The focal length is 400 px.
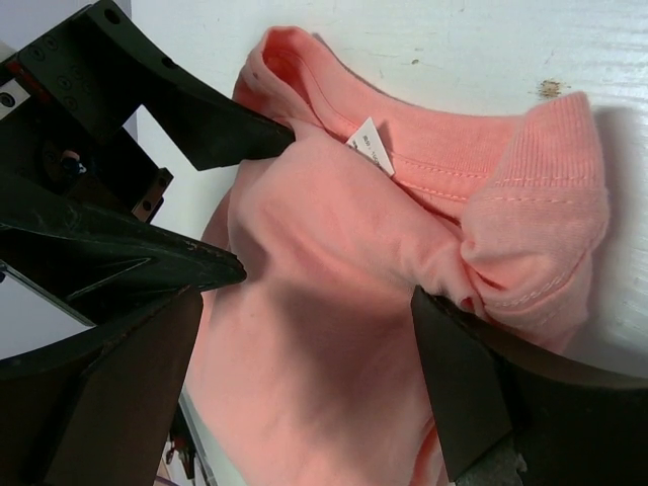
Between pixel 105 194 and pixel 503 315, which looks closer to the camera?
pixel 503 315

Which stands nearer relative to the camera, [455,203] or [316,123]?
[455,203]

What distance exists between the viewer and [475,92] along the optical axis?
129 mm

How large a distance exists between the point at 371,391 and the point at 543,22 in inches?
5.22

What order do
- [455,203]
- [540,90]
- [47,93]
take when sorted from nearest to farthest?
[540,90] < [455,203] < [47,93]

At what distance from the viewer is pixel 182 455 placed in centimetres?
60.7

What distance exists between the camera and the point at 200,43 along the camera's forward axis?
0.351 m

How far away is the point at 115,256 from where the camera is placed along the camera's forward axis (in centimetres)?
16.5

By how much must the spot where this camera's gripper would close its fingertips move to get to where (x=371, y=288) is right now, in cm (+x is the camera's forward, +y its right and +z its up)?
(0.3, 2.4, 0.2)

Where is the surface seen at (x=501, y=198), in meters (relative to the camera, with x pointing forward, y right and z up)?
(0.100, 0.045, 0.013)

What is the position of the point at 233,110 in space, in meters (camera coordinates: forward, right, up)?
(0.213, -0.049, 0.074)

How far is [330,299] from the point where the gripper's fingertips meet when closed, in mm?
14

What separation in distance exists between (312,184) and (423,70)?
6.0cm

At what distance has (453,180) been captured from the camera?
135mm

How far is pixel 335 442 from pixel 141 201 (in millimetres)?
170

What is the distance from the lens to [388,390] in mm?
149

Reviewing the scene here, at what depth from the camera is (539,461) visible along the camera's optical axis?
0.067 m

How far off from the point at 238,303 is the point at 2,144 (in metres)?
0.126

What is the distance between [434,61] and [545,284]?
9.0 cm

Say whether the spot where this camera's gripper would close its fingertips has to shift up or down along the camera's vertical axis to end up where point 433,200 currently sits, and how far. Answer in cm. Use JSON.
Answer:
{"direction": "up", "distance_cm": 3.4}

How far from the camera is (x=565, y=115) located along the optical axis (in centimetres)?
9.2

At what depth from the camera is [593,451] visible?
2.19 inches

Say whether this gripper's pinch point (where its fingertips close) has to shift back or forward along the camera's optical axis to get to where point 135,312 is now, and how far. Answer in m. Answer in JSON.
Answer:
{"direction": "back", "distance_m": 0.040}

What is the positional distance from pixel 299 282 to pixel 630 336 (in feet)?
0.365

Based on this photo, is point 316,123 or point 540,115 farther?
point 316,123

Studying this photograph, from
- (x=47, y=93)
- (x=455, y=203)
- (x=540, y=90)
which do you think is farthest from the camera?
(x=47, y=93)

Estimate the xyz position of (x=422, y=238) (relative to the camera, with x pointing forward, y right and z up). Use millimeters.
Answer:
(130, 32, 3)
